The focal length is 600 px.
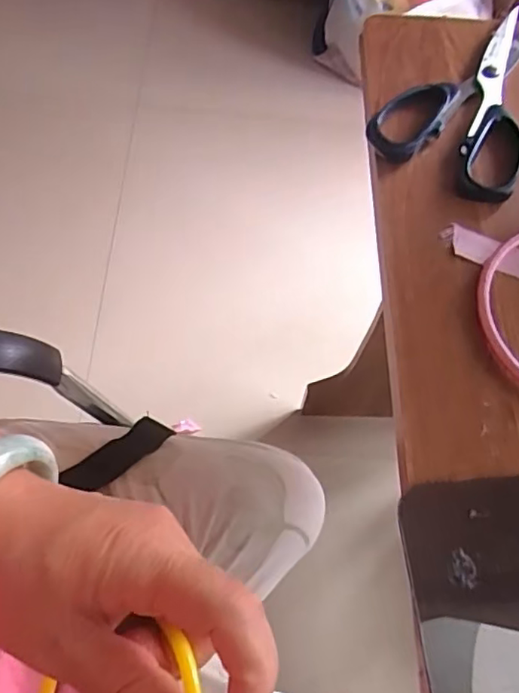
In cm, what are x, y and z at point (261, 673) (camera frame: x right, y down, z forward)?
(0.0, 9.9, 17.8)

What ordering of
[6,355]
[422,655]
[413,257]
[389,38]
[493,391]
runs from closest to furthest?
[422,655] < [493,391] < [413,257] < [389,38] < [6,355]

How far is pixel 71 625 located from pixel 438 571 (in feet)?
0.537

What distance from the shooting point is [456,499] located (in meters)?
0.284

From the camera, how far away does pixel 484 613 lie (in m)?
0.263

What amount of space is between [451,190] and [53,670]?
0.326m

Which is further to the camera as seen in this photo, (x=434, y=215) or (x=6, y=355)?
(x=6, y=355)

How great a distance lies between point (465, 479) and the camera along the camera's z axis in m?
0.293

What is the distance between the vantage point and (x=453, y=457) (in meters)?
0.298

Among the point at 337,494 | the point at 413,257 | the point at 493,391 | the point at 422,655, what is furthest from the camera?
the point at 337,494

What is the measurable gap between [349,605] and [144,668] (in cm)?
80.9

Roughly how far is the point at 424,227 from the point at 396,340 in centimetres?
8.4

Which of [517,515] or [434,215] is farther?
[434,215]

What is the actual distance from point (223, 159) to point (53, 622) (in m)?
1.403

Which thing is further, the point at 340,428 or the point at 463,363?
the point at 340,428

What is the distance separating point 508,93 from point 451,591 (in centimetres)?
32.2

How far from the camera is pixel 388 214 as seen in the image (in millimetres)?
368

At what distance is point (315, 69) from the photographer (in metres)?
1.396

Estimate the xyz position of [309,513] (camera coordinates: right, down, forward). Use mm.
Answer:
(46, 153, 543)

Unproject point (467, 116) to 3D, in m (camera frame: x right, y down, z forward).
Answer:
(0.137, -0.151, 0.396)

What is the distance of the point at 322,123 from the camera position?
137.1 cm

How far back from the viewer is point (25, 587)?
19.7 cm

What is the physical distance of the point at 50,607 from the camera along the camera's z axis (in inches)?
7.61
